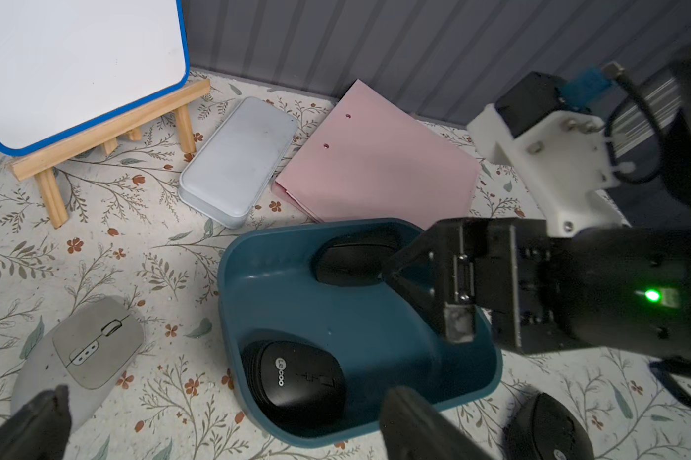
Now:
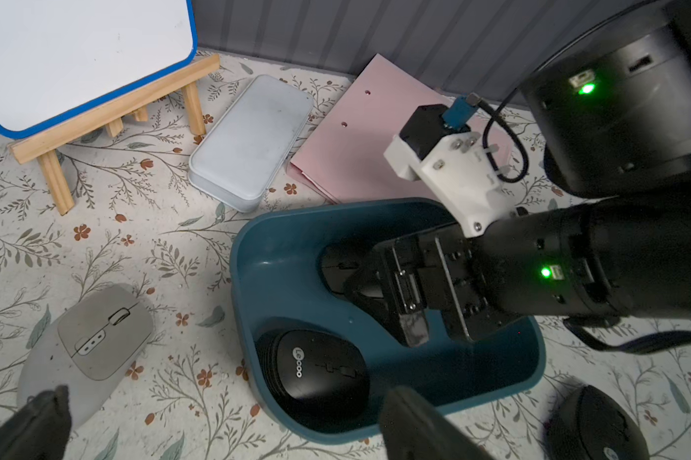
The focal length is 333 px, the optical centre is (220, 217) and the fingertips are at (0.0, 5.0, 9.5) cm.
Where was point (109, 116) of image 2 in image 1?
[107, 135]
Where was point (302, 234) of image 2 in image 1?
[287, 250]
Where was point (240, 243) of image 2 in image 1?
[228, 258]
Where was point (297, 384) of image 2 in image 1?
[279, 392]
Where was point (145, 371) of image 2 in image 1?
[135, 380]
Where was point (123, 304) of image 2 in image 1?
[115, 316]
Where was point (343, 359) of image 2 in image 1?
[322, 369]
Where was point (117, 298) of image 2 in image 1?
[109, 310]
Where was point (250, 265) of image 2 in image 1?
[237, 279]
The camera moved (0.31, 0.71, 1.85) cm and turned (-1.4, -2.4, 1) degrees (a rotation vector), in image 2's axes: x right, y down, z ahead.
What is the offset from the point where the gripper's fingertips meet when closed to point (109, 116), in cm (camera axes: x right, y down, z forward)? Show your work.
In image 1: (107, 135)
Lens distortion: small
Without the rotation = (107, 135) rotated by (1.4, 2.4, -1) degrees = (120, 129)
Disparity in y = 129 - 116 = 13 px
Pixels from centre = 129 - 217 = -88 px
Depth = (focal length × move down - pixels from centre × move ahead) / disparity = (333 × 0.71 - (-88) × 1.85) / 13 = (236.43 - (-162.8)) / 13 = 399.23 / 13 = 30.7 cm
Right of the camera ≈ -10.2 cm
Down from the camera ≈ -8.7 cm
Offset = (right, down, depth) - fingertips = (-10.2, -8.7, 30.7) - (0.0, 5.0, 9.5) = (-10.2, -13.7, 21.2) cm
Would the fingertips close on that exact spot? no
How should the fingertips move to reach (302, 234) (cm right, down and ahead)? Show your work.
In image 1: (287, 250)
Lens distortion: small
Without the rotation = (287, 250) rotated by (1.4, 2.4, -1) degrees = (302, 241)
Disparity in y = 241 - 234 = 7 px, too small to triangulate
Estimated depth ≈ 31.6 cm
Right of the camera = (x - centre x) × depth / focal length = (302 - 220) × 31.6 / 333 = 7.8 cm
Down from the camera = (y - centre y) × depth / focal length = (234 - 217) × 31.6 / 333 = 1.6 cm
Offset = (right, down, depth) - fingertips = (7.8, 1.6, 31.6) - (0.0, 5.0, 9.5) = (7.8, -3.4, 22.1) cm
Would the fingertips close on that exact spot? no
